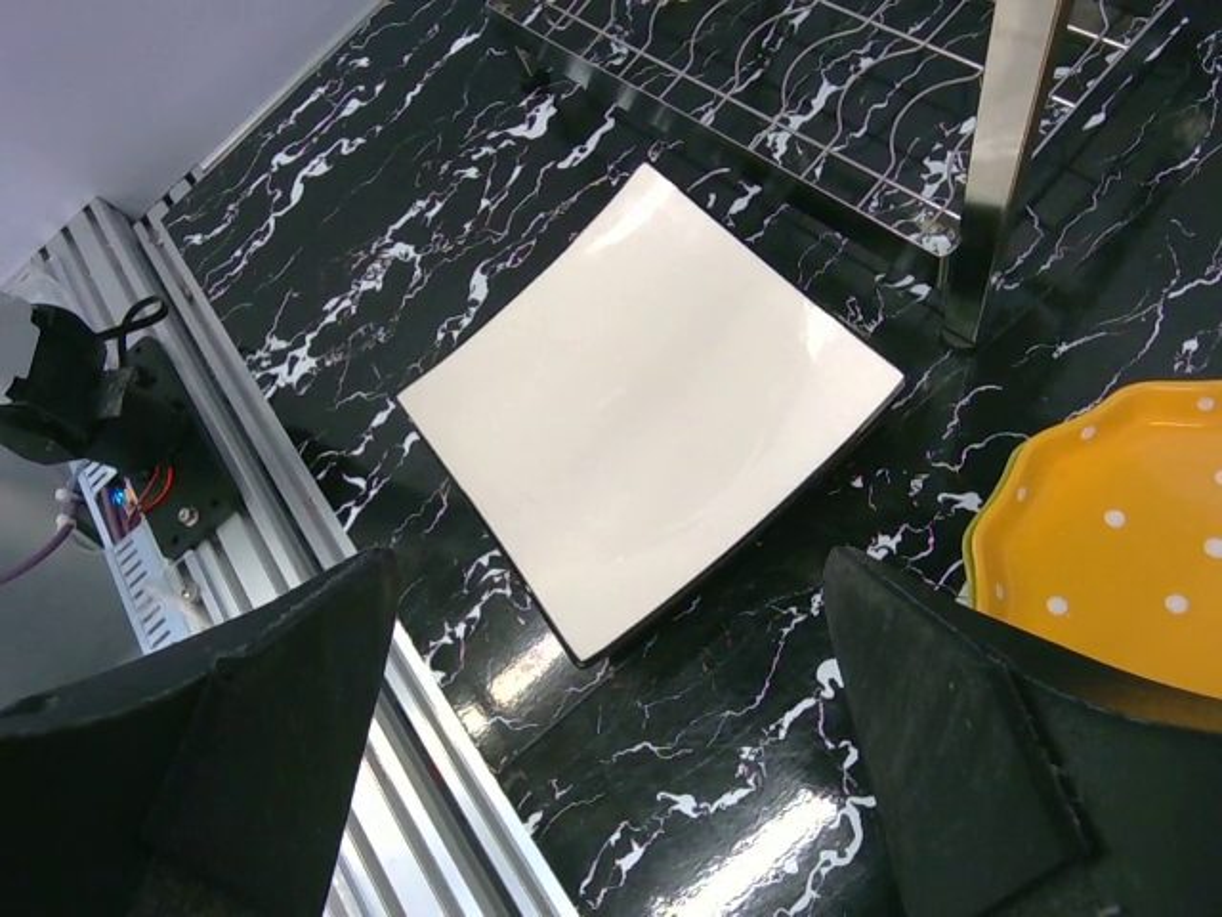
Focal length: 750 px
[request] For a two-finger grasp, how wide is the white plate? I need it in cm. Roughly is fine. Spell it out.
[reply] Twenty centimetres.
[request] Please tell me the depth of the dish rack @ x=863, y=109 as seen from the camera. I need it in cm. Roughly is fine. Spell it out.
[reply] Forty-seven centimetres.
